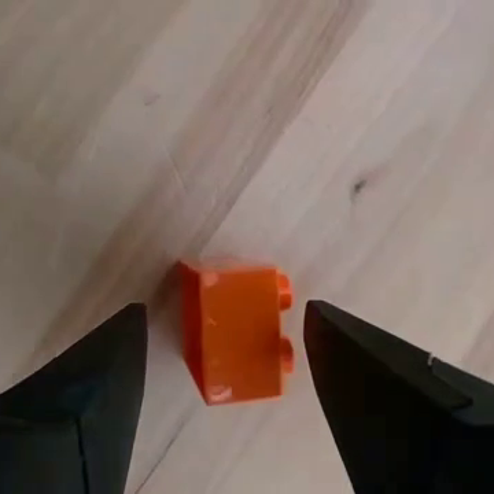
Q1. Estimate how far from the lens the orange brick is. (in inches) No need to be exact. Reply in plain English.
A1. The camera is separated from the orange brick by 4 inches.

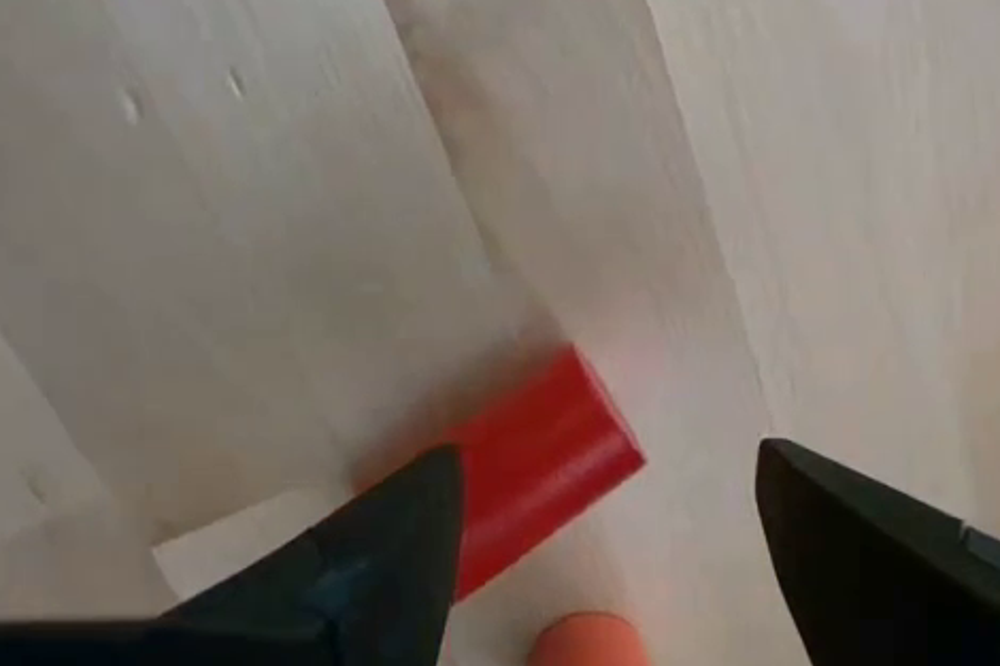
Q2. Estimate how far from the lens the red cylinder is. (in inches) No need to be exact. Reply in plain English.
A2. The camera is separated from the red cylinder by 5 inches.

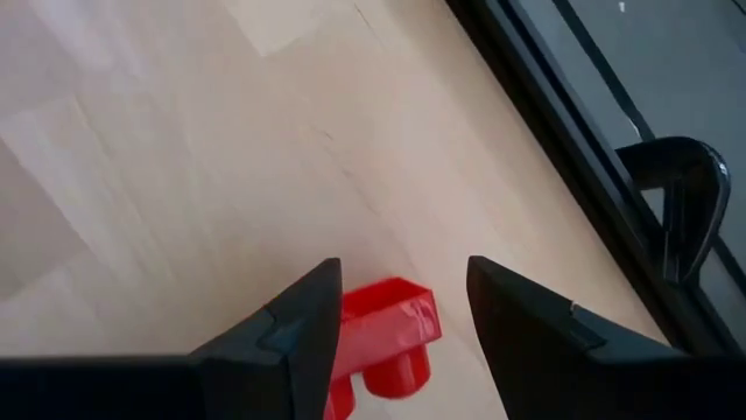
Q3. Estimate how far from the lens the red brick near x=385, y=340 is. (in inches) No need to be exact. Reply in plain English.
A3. The camera is separated from the red brick near x=385, y=340 by 5 inches.

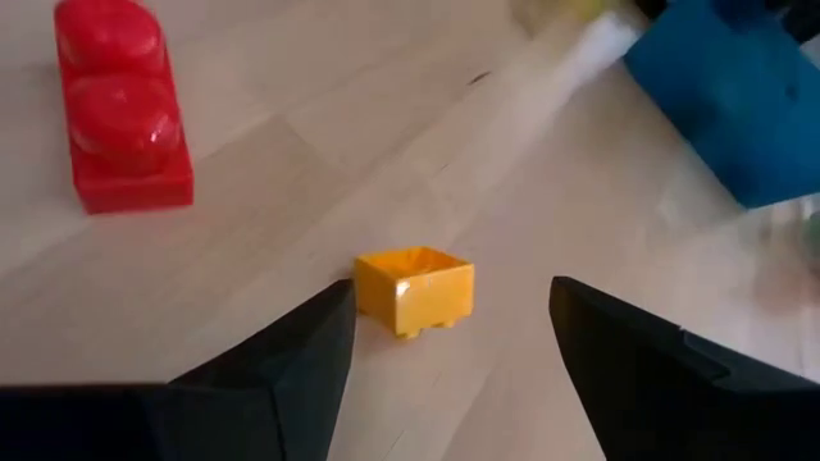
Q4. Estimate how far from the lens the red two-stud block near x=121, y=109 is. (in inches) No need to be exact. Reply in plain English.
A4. The camera is separated from the red two-stud block near x=121, y=109 by 5 inches.

